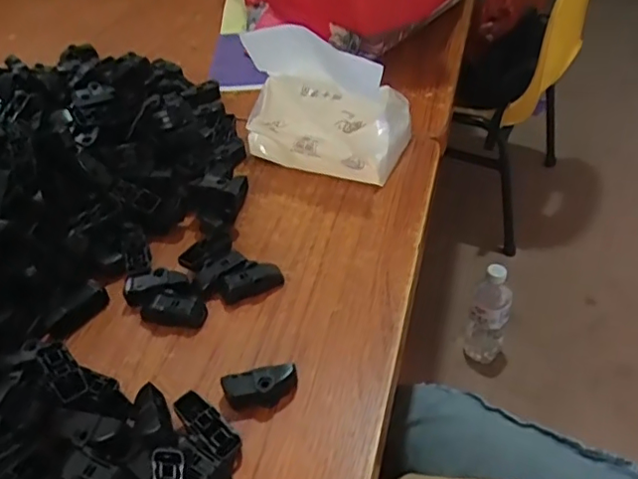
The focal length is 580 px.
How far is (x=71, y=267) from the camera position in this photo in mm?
421

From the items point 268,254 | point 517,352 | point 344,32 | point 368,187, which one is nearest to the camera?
point 268,254

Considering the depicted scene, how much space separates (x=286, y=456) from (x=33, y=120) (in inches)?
14.65

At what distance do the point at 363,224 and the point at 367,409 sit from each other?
0.560 ft

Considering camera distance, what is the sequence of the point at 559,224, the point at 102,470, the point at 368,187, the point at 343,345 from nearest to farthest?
1. the point at 102,470
2. the point at 343,345
3. the point at 368,187
4. the point at 559,224

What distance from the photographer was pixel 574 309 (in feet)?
3.77

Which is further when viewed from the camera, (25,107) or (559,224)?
(559,224)

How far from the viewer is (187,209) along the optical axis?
1.606 ft

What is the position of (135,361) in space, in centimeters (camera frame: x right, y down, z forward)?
(-12.3, 8.2, 39.0)

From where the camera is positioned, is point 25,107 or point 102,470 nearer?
point 102,470

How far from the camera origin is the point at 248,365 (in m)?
0.39

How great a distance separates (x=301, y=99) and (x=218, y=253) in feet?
0.52

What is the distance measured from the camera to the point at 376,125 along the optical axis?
1.673 ft

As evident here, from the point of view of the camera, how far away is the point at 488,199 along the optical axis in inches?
47.94

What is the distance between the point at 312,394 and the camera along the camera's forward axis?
0.37m

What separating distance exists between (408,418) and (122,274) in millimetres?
273

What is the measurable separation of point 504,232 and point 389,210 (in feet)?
2.90

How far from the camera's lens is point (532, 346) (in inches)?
42.96

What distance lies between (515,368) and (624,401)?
0.22 m

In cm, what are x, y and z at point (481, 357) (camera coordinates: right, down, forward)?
(30.0, 21.8, 107.4)

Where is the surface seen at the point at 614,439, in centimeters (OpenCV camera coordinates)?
(54.6, 37.0, 107.3)

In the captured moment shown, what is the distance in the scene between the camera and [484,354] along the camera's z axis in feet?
3.52
